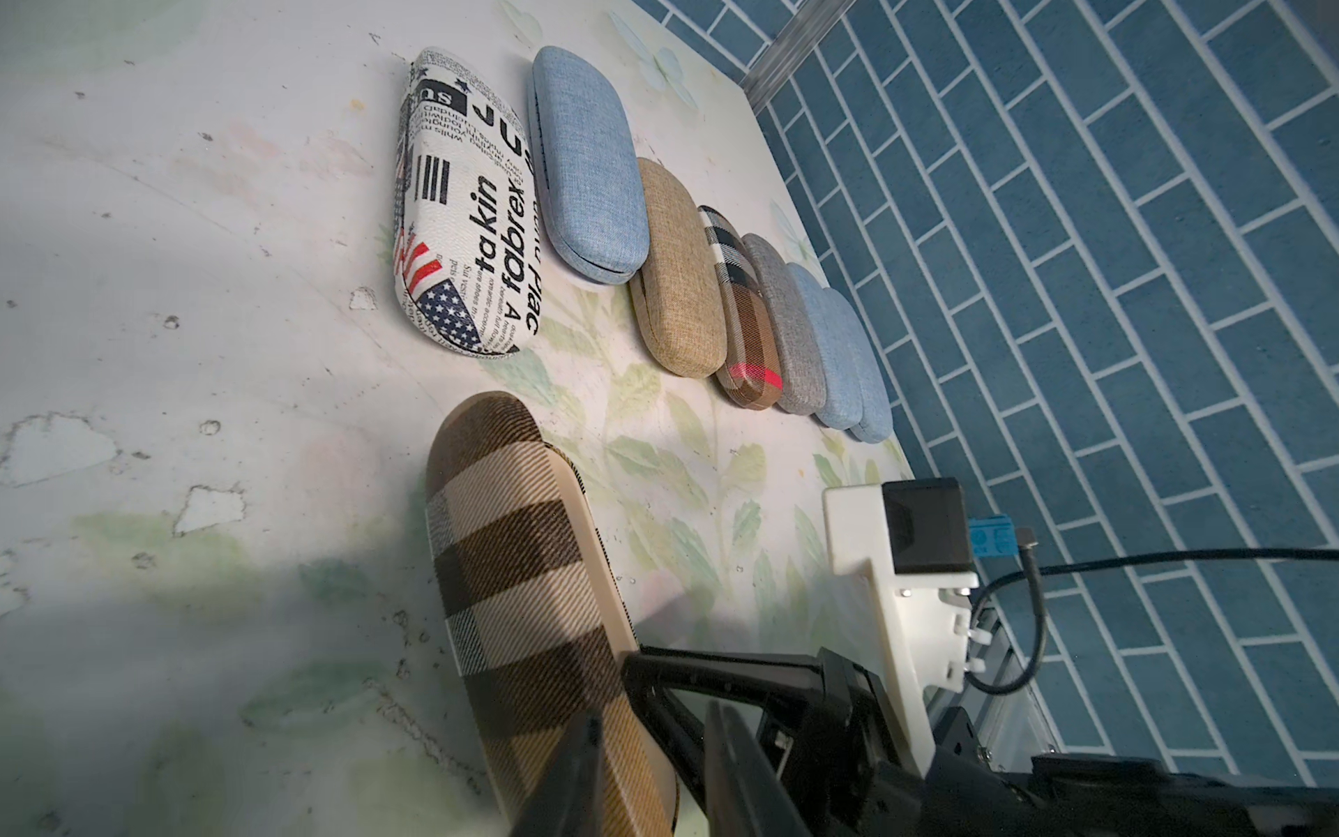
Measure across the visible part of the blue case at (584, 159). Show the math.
Physical size ≈ 14.8 cm
Endpoints: (565, 50), (606, 283)
Size in the image = √((606 - 565)² + (283 - 50)²) = 237 px
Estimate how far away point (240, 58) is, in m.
0.196
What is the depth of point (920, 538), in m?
0.154
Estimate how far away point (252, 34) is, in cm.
20.3
